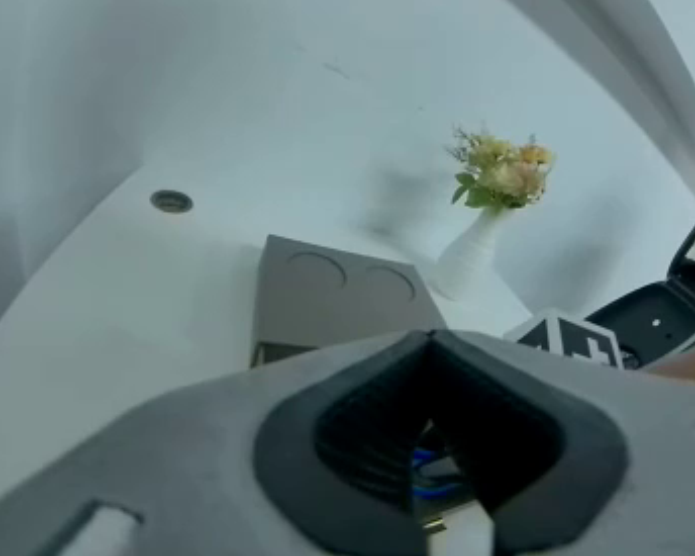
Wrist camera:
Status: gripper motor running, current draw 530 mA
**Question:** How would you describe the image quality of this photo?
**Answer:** Soft and slightly blurry

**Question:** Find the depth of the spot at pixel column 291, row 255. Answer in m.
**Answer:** 0.422

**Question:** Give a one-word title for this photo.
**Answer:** Workspace

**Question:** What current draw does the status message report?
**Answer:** The reported current draw is 530 mA.

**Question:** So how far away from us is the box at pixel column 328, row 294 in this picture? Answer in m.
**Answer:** 0.390

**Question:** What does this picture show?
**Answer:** A gripper's camera looks over a white surface with a grey box-like object, a white vase of flowers, a block with a black-and-white pattern and an open black case.

